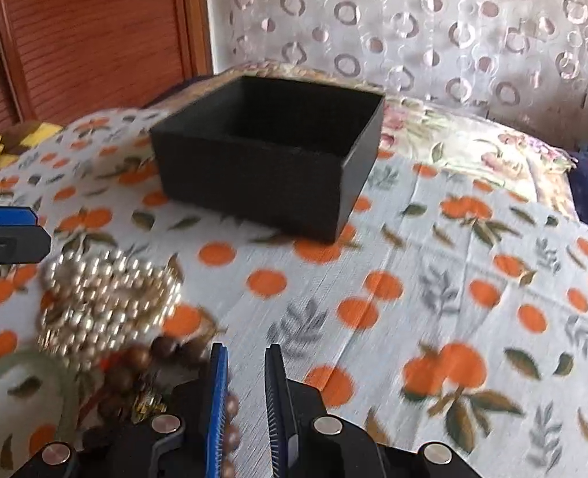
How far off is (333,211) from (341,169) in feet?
0.090

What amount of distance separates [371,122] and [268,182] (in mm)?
80

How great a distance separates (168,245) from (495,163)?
0.978 metres

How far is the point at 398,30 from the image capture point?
1.657 meters

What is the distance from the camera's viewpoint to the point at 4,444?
4.03 inches

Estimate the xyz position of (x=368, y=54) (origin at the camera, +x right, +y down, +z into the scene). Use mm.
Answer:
(450, -1050, 1816)

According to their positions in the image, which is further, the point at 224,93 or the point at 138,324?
the point at 224,93

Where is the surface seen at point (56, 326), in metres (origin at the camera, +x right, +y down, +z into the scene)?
(-0.123, 0.044, 0.152)

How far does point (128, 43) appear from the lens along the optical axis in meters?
0.934

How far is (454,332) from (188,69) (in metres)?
1.397

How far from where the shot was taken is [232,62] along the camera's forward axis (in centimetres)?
214.0

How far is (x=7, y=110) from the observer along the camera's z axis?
0.647 meters

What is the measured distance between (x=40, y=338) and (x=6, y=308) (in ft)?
0.151

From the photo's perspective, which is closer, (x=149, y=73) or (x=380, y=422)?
(x=380, y=422)

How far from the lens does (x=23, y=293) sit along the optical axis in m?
0.172

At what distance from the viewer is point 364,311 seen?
17.4cm

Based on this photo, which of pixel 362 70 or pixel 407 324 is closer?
pixel 407 324

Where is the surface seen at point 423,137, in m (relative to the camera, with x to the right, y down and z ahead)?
(0.385, -0.298, 0.970)

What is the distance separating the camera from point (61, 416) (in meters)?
0.120

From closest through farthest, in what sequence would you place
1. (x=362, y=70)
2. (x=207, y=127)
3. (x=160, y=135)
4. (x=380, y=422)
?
(x=380, y=422) < (x=160, y=135) < (x=207, y=127) < (x=362, y=70)

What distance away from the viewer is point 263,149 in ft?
0.599

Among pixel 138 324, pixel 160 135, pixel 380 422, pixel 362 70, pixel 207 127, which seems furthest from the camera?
pixel 362 70

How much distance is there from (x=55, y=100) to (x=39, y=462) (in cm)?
100.9
